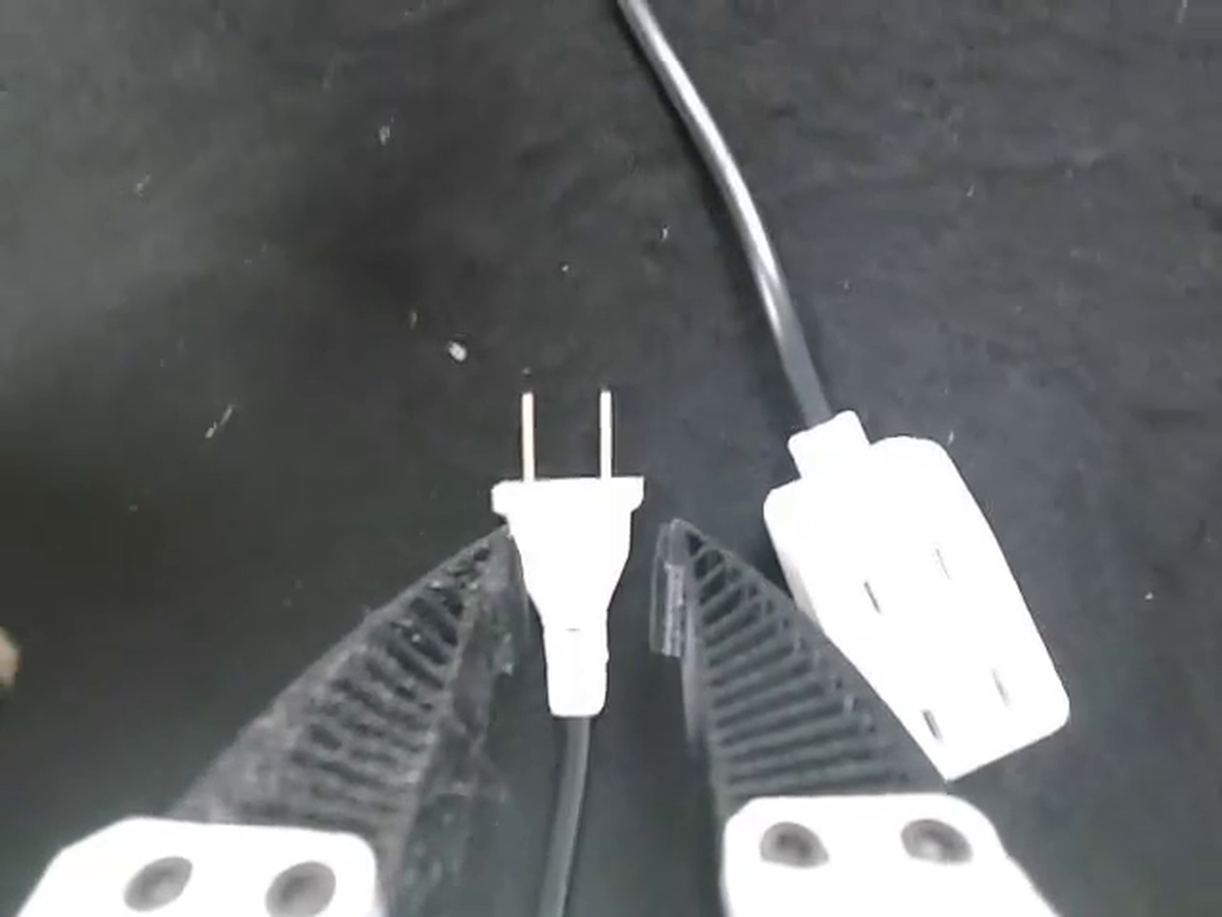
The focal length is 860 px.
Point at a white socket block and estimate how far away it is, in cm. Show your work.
Position in the image: (917, 595)
Edges: (823, 424), (991, 761)
Apparent size = √((991 − 823)² + (761 − 424)²) = 377 px
Real size ≈ 5.6 cm
Depth = focal length × real size ÷ apparent size = 860 × 5.6 ÷ 377 = 12.8 cm
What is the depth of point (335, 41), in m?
0.147
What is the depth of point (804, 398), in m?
0.149
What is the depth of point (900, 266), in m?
0.148
